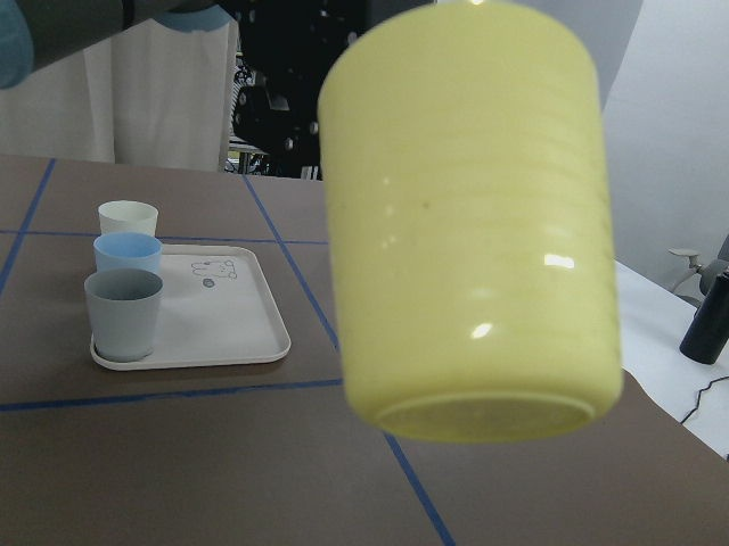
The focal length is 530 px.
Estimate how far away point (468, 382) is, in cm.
10.8
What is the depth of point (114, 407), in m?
0.51
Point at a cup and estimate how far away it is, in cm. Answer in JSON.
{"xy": [461, 127], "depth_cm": 11.7}
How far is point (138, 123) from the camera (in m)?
1.68
